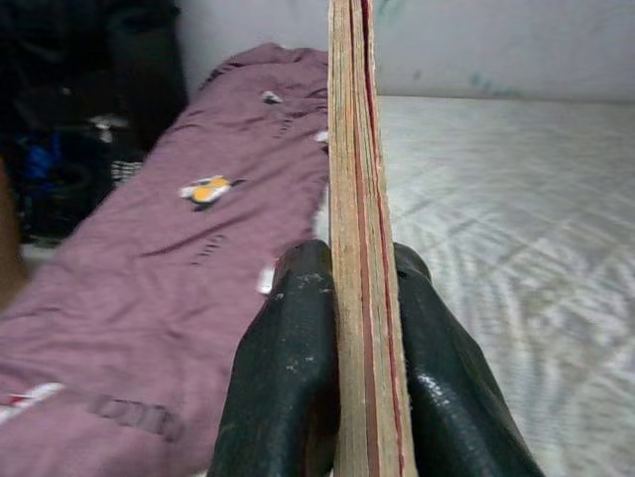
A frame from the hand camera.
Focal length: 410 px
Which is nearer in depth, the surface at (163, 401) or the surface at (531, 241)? surface at (163, 401)
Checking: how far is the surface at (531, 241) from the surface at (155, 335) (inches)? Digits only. 23.2
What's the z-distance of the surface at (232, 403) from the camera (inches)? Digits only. 2.4
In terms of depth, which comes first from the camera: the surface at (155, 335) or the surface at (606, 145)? surface at (155, 335)
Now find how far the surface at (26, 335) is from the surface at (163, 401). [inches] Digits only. 9.4
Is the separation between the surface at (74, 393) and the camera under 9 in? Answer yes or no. no
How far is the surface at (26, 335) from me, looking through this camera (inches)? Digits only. 19.6
